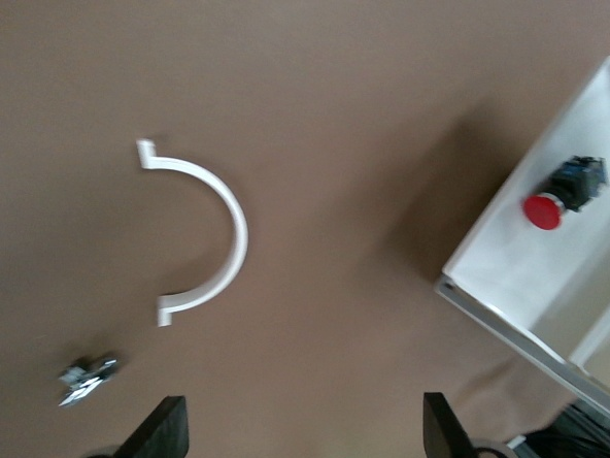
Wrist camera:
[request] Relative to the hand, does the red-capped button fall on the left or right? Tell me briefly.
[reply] Hmm, right.
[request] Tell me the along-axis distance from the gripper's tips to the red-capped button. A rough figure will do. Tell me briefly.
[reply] 0.23 m more.
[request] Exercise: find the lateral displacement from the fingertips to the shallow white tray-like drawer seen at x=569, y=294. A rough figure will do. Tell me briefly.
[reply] 0.27 m to the right.
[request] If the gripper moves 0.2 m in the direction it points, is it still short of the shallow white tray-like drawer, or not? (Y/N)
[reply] Y
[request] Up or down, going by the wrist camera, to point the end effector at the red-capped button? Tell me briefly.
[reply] Up in the wrist-cam view.
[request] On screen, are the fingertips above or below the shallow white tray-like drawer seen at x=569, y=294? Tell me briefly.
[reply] The fingertips appear below the shallow white tray-like drawer seen at x=569, y=294 in the photo.
